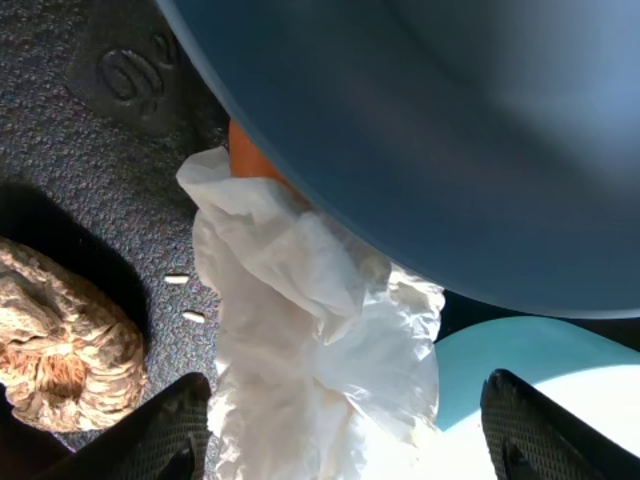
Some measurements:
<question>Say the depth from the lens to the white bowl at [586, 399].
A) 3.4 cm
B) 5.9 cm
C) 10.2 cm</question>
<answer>C) 10.2 cm</answer>
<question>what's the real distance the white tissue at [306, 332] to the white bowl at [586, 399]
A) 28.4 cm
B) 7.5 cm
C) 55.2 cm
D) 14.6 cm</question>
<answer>B) 7.5 cm</answer>
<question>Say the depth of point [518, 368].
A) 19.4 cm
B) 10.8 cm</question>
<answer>B) 10.8 cm</answer>
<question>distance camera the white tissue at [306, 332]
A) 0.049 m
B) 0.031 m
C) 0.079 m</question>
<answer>C) 0.079 m</answer>
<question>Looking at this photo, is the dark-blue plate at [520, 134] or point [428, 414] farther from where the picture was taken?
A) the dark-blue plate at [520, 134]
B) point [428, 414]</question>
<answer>A) the dark-blue plate at [520, 134]</answer>
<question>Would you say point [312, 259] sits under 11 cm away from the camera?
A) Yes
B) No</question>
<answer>A) Yes</answer>
